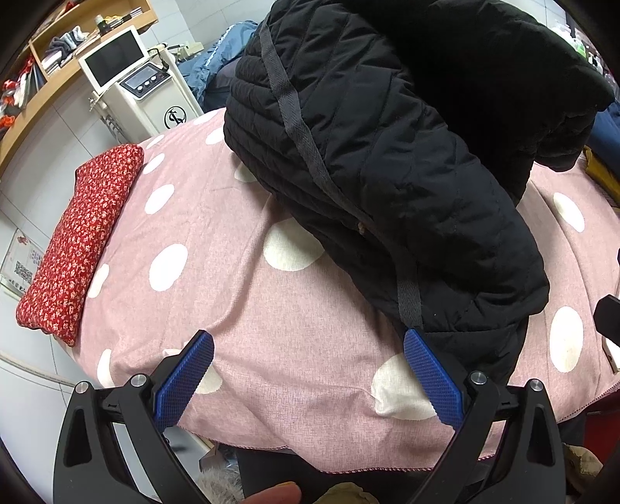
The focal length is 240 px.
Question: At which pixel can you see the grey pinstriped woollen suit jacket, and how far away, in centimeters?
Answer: I'd need a view that shows the grey pinstriped woollen suit jacket, and this one doesn't.

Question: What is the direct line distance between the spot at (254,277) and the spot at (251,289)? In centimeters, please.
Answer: Around 1.3 cm, point to point.

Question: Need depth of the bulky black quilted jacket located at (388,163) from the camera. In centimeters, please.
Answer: Somewhere near 10.7 cm.

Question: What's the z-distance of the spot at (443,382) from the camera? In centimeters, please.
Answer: Somewhere near 7.0 cm.

